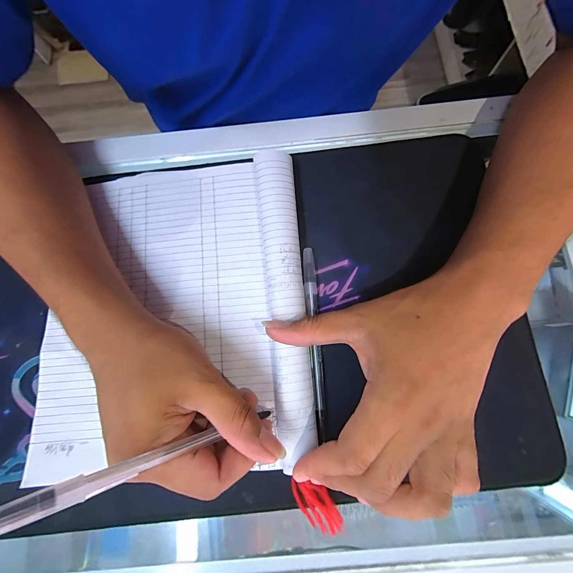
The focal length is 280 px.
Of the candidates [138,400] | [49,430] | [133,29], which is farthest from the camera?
[49,430]

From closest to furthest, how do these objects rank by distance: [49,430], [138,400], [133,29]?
1. [138,400]
2. [133,29]
3. [49,430]

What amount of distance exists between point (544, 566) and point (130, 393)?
30.1 cm

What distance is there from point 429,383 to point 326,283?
112 millimetres

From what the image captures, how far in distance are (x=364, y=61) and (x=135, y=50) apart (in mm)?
171

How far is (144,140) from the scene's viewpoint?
0.28 m

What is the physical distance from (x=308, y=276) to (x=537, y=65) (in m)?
0.93

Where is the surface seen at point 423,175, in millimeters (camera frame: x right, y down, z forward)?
(125, -100, 255)

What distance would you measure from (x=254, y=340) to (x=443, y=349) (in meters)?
0.13

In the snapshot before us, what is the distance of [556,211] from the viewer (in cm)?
18.4

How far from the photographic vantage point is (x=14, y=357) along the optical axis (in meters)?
0.24

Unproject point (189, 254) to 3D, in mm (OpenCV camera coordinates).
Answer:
(-82, -27, 240)

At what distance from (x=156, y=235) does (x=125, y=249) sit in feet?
0.10

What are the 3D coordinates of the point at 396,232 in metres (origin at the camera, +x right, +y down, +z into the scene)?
(0.098, -0.048, 0.250)

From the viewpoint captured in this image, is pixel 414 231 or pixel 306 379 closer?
pixel 306 379

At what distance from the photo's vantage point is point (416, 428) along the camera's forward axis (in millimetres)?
158

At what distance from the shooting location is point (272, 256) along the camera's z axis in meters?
0.23

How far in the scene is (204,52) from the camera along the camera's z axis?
0.18 meters

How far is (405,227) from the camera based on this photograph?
0.822ft

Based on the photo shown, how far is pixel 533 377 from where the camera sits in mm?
219

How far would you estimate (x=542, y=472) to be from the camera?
0.666 feet

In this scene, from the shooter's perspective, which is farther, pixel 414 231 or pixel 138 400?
pixel 414 231

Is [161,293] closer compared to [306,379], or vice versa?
[306,379]
